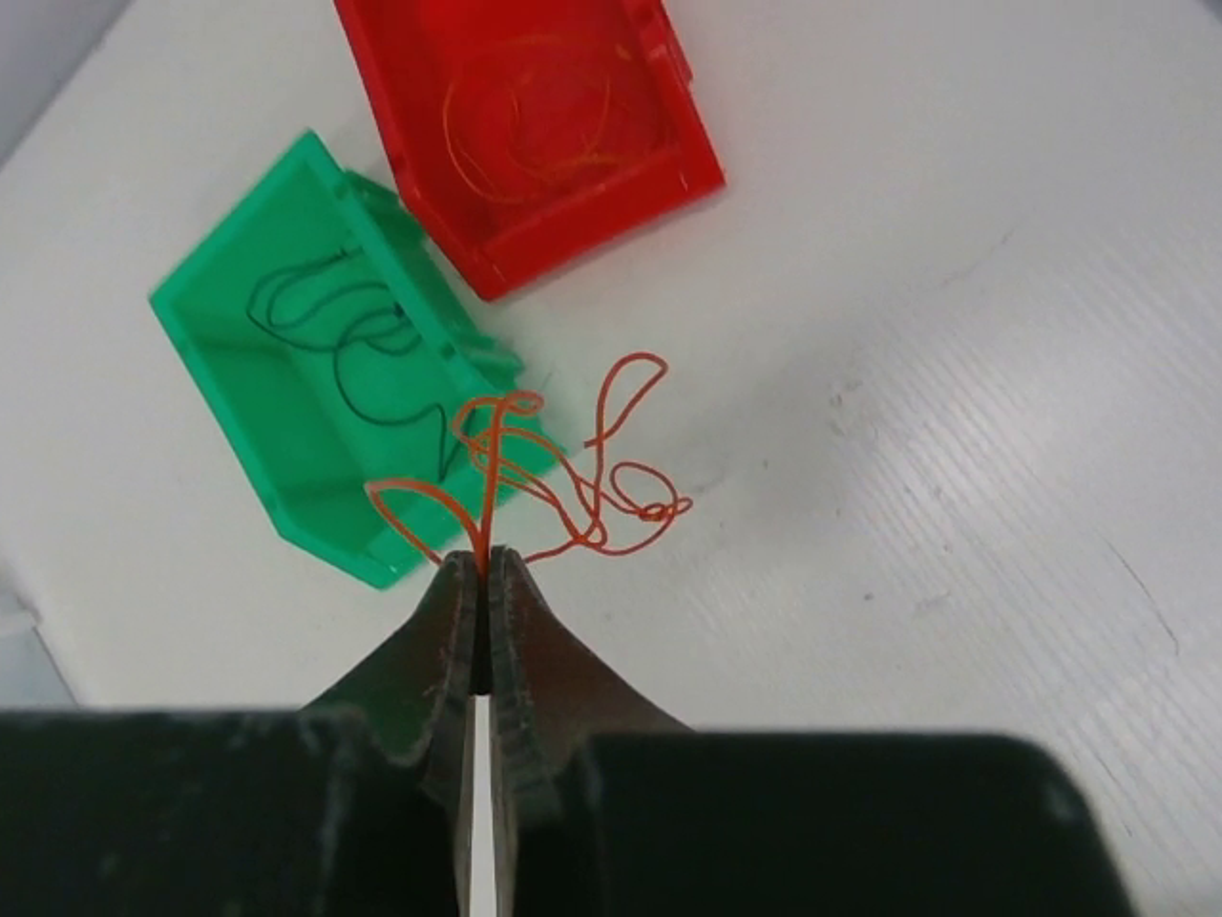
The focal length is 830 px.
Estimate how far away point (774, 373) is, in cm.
36.8
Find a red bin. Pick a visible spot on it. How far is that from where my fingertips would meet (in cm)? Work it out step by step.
Where the fingertips would meet: at (484, 564), depth ≈ 14.9 cm
Red bin: at (543, 134), depth ≈ 39.7 cm
Forward = object depth - fingertip depth = 39.7 - 14.9 = 24.8 cm
Right of the fingertips ≈ 2.6 cm
Down from the fingertips ≈ -17.8 cm
Distance = √(forward² + right² + down²) = √(24.8² + 2.6² + (-17.8)²) = 30.6 cm
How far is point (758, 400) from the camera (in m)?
0.371
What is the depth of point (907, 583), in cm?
35.0
